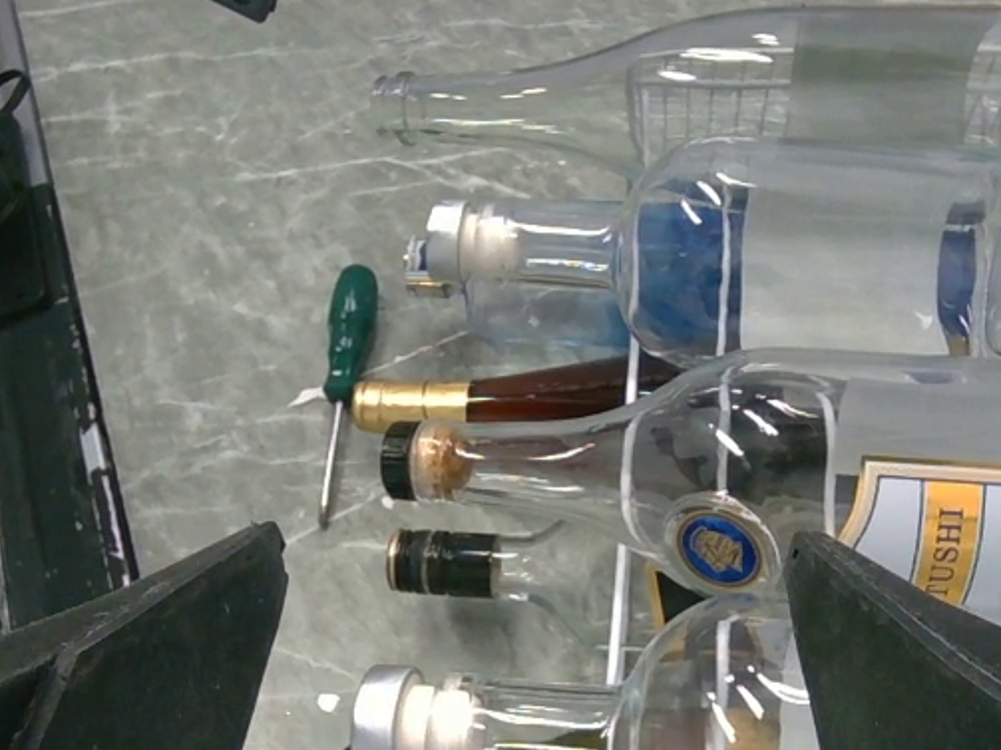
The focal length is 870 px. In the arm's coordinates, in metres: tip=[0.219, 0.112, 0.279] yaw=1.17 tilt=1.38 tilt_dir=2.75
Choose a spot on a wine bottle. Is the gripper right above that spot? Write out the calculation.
Wine bottle: at (842, 74)
Spot straight below the gripper: (569, 705)
Offset right in the image ~ 0.116 m
Offset up in the image ~ 0.257 m
Image right, in the arm's axes = (cos(yaw), sin(yaw)) = (cos(1.17), sin(1.17)) = (0.390, 0.921)
Image up, in the arm's axes = (-sin(yaw), cos(yaw)) = (-0.921, 0.390)
Move = offset right * image right + offset up * image up = 0.116 * (0.390, 0.921) + 0.257 * (-0.921, 0.390) = (-0.191, 0.207) m
Goal = tip + move = (0.219, 0.112) + (-0.191, 0.207) = (0.028, 0.319) m
Distance to move = sqrt((-0.191)**2 + 0.207**2) = 0.282 m
Lined up (within 0.02 m)? 0.282 >= 0.02, so no
